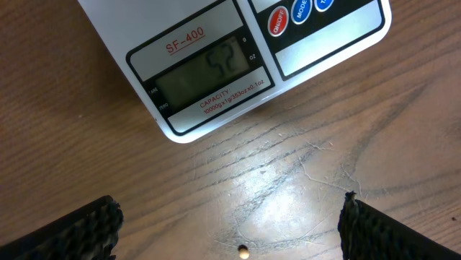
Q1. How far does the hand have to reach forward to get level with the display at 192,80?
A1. Around 6.4 centimeters forward.

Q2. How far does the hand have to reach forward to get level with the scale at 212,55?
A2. Around 6.6 centimeters forward.

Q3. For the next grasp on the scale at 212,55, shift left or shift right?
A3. Left, no doubt.

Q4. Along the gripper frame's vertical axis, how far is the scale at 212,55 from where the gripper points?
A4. The gripper should go 5.2 centimeters up.

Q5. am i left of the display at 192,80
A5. no

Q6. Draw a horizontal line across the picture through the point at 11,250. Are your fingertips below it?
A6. No.

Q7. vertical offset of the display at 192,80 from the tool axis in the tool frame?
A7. It's 3.8 centimeters up.

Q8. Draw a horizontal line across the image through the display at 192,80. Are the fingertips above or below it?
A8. In the image, the fingertips are below the display at 192,80.

